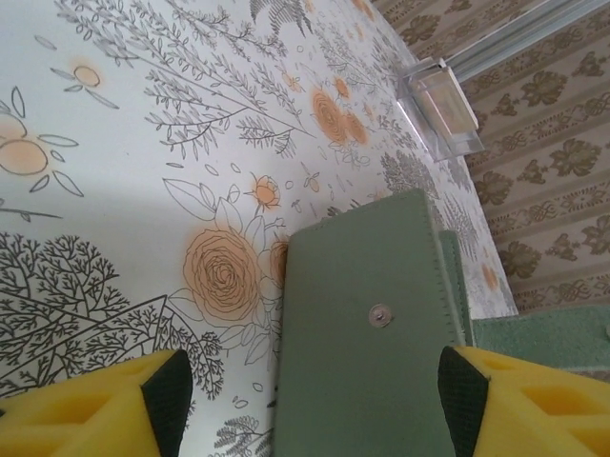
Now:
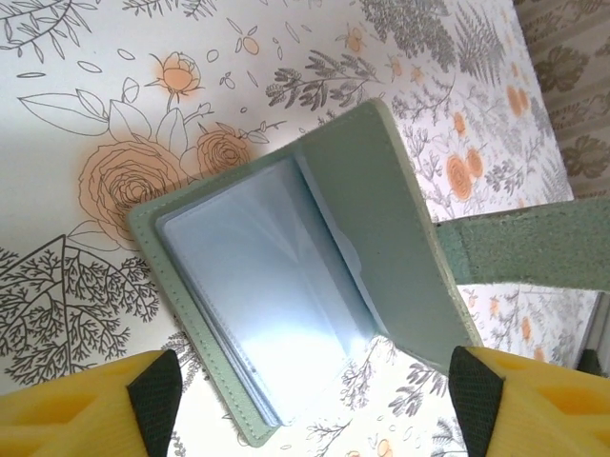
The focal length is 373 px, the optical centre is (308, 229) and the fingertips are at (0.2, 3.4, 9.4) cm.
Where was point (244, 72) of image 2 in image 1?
[308, 203]
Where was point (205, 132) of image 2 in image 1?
[277, 240]
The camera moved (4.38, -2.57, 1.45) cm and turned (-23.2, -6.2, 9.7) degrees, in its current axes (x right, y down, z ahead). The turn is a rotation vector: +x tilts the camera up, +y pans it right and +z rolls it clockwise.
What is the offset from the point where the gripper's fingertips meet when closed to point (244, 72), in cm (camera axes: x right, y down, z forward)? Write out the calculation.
Match in image 1: (308, 203)
Lens distortion: small
Corrected for the turn = (308, 203) rotated by (23.2, 6.2, -9.7) degrees = (332, 34)
Parallax in x = 332 − 244 = 88 px
Pixels from centre = 332 − 308 = 24 px
Depth = (focal length × move right − pixels from centre × move ahead) ÷ parallax = (373 × 4.38 − 24 × 1.45) ÷ 88 = (1633.74 − 34.8) ÷ 88 = 1598.94 ÷ 88 = 18.2 cm
Right of the camera = (x − centre x) × depth ÷ focal length = (244 − 308) × 18.2 ÷ 373 = -3.1 cm
Down from the camera = (y − centre y) × depth ÷ focal length = (72 − 229) × 18.2 ÷ 373 = -7.7 cm
From the fingertips = (right, down, depth) − fingertips = (-3.1, -7.7, 18.2) − (0.2, 3.4, 9.4) = (-3.3, -11.1, 8.8) cm
Between the fingers? no
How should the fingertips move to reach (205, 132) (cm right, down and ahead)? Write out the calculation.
Match in image 1: (277, 240)
Lens distortion: small
Corrected for the turn = (277, 240) rotated by (23.2, 6.2, -9.7) degrees = (306, 85)
Parallax in x = 306 − 205 = 101 px
Pixels from centre = 306 − 308 = -2 px
Depth = (focal length × move right − pixels from centre × move ahead) ÷ parallax = (373 × 4.38 − (-2) × 1.45) ÷ 101 = (1633.74 − (-2.9)) ÷ 101 = 1636.64 ÷ 101 = 16.2 cm
Right of the camera = (x − centre x) × depth ÷ focal length = (205 − 308) × 16.2 ÷ 373 = -4.5 cm
Down from the camera = (y − centre y) × depth ÷ focal length = (132 − 229) × 16.2 ÷ 373 = -4.2 cm
From the fingertips = (right, down, depth) − fingertips = (-4.5, -4.2, 16.2) − (0.2, 3.4, 9.4) = (-4.7, -7.6, 6.8) cm
Between the fingers? no
